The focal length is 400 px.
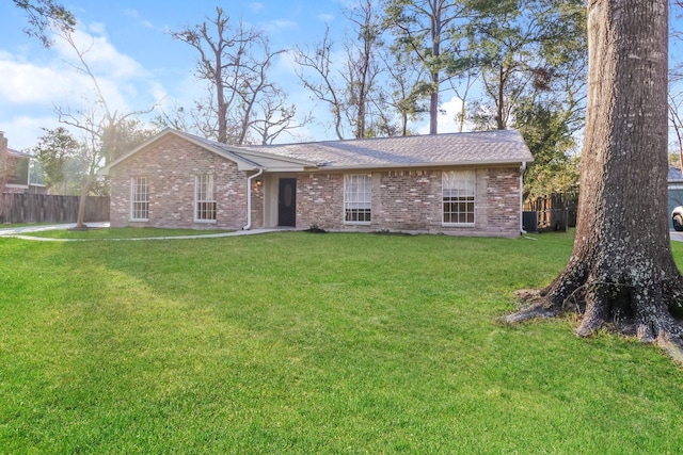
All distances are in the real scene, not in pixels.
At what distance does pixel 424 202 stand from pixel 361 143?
17.0ft

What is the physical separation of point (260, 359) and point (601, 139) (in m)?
4.00

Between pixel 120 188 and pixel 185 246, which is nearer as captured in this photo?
pixel 185 246

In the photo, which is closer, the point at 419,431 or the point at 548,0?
the point at 419,431

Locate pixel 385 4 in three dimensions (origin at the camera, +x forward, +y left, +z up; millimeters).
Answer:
(23391, -2613, 13160)

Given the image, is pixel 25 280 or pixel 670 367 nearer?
pixel 670 367

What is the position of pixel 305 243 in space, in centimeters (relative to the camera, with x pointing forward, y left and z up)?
(999, 90, -40)

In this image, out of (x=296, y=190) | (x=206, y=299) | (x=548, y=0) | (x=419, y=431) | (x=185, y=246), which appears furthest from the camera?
(x=548, y=0)

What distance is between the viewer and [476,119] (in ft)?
76.4

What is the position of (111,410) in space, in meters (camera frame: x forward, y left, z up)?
(2.36, 1.37, -1.09)

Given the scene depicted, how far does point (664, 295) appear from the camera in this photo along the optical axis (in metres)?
3.73

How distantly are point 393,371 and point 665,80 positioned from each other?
4046mm

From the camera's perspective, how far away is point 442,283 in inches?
219

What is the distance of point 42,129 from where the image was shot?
22.3 metres

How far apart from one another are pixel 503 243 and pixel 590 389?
8070mm

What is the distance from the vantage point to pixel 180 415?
2324 millimetres

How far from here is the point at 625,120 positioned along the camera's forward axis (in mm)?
3957

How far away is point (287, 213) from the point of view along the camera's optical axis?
15.7m

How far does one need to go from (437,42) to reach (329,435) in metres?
23.8

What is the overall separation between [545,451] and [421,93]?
888 inches

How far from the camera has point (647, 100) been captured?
3.93m

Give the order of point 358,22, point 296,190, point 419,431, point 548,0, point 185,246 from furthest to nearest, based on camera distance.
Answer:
point 358,22 > point 548,0 > point 296,190 > point 185,246 > point 419,431

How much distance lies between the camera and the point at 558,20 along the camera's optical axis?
1914 centimetres
